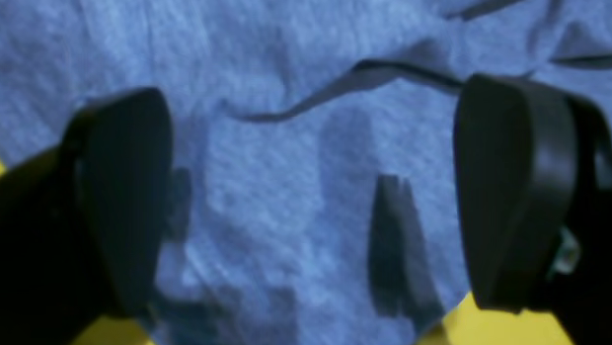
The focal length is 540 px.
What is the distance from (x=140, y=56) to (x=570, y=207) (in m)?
0.153

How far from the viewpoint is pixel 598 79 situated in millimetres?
201

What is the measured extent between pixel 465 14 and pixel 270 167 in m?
0.088

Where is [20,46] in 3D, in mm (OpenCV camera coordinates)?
(-100, -44, 190)

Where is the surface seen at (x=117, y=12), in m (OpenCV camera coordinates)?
(-0.064, -0.055, 0.185)

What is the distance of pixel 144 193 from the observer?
10.0 centimetres

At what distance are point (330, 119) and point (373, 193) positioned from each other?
31 mm

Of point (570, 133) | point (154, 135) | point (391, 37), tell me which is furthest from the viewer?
point (391, 37)

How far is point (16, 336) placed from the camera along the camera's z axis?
0.237ft

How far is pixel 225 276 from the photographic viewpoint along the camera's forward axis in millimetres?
180

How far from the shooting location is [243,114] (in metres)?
0.188

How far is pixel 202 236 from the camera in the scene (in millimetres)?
181

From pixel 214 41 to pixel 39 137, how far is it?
0.226 ft

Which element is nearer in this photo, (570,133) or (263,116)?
(570,133)

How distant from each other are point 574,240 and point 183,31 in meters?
0.151

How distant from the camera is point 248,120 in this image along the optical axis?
189 millimetres

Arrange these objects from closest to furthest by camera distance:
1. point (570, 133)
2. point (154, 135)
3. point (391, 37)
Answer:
point (570, 133) → point (154, 135) → point (391, 37)

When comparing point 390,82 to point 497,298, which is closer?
point 497,298

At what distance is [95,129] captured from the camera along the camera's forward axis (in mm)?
84

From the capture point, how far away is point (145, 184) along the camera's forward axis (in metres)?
0.101

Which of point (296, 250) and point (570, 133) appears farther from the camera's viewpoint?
point (296, 250)

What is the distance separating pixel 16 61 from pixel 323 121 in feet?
0.358

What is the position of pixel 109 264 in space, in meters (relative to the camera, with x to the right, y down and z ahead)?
(-0.031, 0.015, 0.087)
